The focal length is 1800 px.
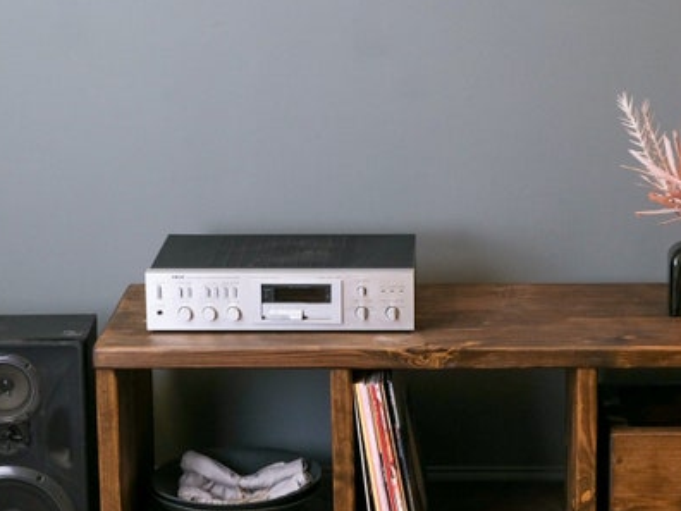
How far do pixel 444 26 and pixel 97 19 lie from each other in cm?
56

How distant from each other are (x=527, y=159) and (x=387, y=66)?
27cm

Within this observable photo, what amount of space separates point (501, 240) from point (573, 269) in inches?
5.1

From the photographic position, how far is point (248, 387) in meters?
3.04

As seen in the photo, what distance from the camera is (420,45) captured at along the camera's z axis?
2894 millimetres

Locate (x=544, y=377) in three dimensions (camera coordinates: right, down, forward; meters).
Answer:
(0.35, 0.21, 3.03)

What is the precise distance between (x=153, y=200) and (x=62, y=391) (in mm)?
402

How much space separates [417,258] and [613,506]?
1.85ft

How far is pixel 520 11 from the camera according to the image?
2869mm

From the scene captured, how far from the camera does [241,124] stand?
2936mm

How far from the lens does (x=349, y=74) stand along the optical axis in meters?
2.91

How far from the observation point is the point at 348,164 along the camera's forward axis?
294 cm

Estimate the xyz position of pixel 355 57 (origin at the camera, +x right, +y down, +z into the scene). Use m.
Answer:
(0.02, -0.32, 2.90)

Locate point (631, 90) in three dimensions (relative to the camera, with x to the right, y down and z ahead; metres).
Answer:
(0.47, -0.27, 2.88)

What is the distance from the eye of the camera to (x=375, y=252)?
274 cm

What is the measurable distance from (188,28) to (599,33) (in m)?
0.66

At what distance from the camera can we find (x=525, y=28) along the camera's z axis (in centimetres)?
287

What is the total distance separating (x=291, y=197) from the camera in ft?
9.68
